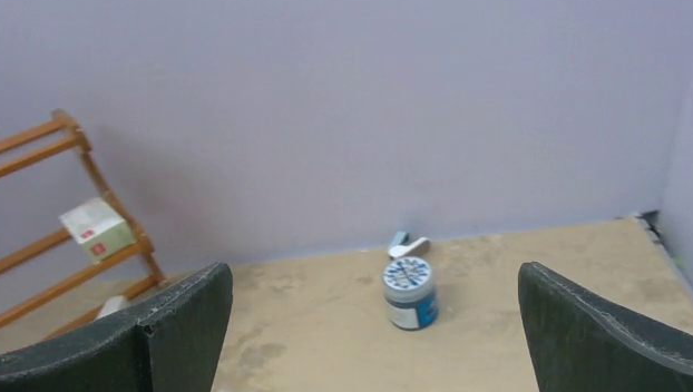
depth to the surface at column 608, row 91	59.8 centimetres.
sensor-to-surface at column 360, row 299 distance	66.5 centimetres.
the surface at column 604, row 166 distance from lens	65.3 centimetres.
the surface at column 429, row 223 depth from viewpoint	73.0 centimetres.
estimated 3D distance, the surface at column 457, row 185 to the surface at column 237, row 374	38.9 centimetres.
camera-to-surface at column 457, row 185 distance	69.0 centimetres.
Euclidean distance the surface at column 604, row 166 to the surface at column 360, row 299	38.7 centimetres.
